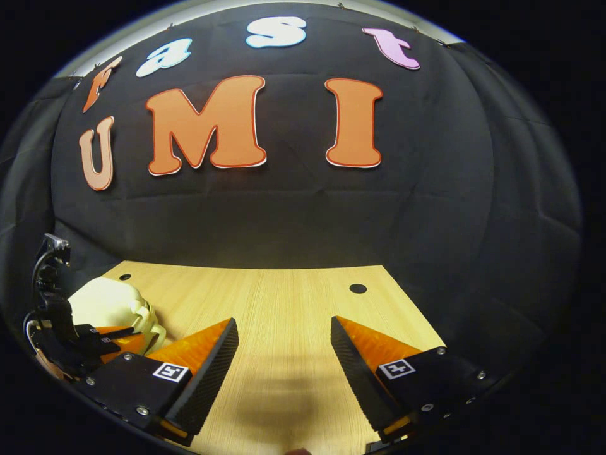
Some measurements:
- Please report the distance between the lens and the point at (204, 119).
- 40.6 cm
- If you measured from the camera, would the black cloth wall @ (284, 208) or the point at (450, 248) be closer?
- The black cloth wall @ (284, 208)
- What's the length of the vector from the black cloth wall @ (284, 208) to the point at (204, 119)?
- 35.5 cm
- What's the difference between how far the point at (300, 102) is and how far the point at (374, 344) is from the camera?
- 32.4 cm
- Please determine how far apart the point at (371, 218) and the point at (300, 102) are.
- 41.8 cm
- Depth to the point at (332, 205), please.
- 55.5 cm
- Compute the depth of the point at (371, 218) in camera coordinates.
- 58.5 cm
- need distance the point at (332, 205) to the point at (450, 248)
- 56.1 cm
